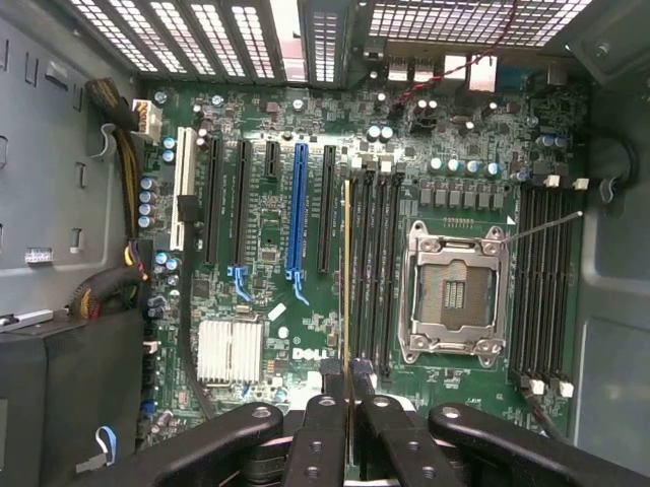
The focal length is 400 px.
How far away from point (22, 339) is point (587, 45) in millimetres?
325

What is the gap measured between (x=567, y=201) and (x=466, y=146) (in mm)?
82

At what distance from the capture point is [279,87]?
28.9cm

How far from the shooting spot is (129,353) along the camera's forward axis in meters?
0.25

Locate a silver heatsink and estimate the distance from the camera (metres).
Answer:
(228,349), 0.281 metres

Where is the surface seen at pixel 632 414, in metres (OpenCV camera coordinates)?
(0.184, 0.099, 0.236)

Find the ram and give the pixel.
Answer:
(347, 274)

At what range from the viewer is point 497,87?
28.4 cm

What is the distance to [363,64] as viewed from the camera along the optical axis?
0.909ft

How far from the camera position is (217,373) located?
0.28m

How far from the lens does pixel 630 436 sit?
0.775 ft

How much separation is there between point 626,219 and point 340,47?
21.0 cm

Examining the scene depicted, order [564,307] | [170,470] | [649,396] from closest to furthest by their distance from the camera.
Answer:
[170,470] → [649,396] → [564,307]

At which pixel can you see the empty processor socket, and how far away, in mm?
(453, 288), 286 mm

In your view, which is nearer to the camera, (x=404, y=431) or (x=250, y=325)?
(x=404, y=431)

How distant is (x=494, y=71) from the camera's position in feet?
0.85

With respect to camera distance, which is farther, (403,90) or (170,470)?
(403,90)

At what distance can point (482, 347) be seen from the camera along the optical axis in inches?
11.20

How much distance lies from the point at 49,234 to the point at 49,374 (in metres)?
0.07

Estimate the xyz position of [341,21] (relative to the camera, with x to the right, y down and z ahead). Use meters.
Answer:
(0.009, -0.115, 0.202)
